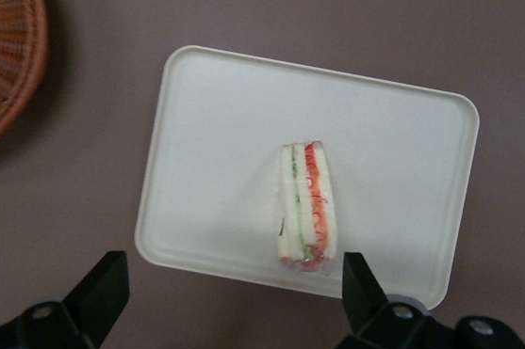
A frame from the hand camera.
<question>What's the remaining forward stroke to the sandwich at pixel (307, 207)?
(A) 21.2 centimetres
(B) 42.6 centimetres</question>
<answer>A</answer>
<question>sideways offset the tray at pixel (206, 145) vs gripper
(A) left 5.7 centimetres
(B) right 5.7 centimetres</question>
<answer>A</answer>
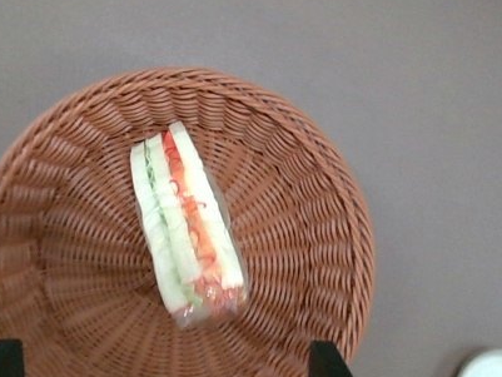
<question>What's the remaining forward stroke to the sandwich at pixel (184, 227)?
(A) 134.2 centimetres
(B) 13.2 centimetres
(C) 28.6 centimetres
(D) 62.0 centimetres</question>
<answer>B</answer>
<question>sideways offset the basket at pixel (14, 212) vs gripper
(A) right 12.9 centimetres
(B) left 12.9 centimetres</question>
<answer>B</answer>
